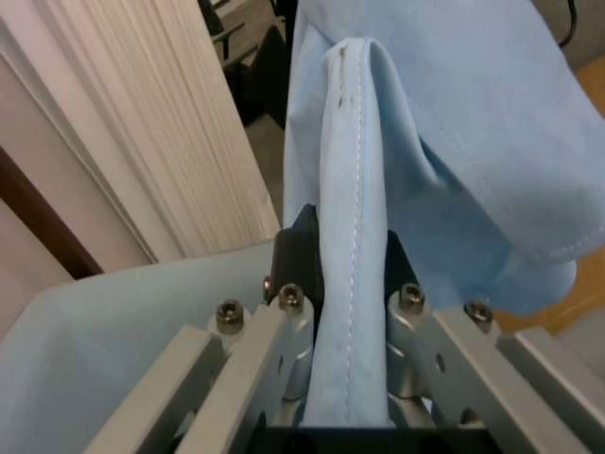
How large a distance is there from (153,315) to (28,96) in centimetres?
65.2

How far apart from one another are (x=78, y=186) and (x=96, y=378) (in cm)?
54.9

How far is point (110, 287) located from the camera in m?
0.572

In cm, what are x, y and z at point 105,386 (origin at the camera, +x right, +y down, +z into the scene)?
(-36.4, 22.1, 56.6)

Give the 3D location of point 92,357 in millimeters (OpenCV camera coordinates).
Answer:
(-380, 177, 553)

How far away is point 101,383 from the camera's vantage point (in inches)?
22.06

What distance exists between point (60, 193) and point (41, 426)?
0.547 m

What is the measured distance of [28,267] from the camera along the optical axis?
0.665 meters

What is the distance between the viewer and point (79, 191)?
35.69 inches

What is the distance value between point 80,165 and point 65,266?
0.424 meters

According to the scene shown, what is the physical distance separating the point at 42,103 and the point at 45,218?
42.3 centimetres

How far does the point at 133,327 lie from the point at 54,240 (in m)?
0.217

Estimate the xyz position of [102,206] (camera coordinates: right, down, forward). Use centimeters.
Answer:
(-64.5, -5.4, 99.1)

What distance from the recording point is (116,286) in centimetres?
57.3

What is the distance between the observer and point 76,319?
1.808 ft

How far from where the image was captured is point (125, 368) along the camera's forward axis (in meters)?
0.592

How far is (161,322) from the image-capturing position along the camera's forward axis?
585 millimetres

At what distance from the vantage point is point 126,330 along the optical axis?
1.887ft
